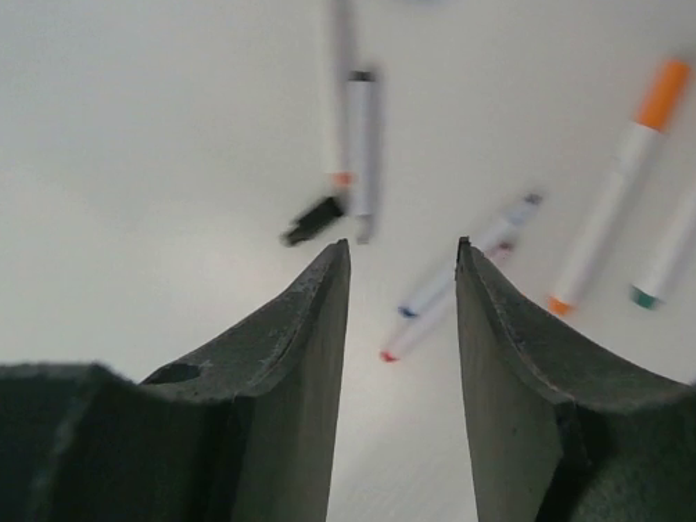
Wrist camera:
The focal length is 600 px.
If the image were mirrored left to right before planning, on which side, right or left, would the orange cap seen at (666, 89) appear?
left
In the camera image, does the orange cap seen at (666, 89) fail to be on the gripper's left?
yes
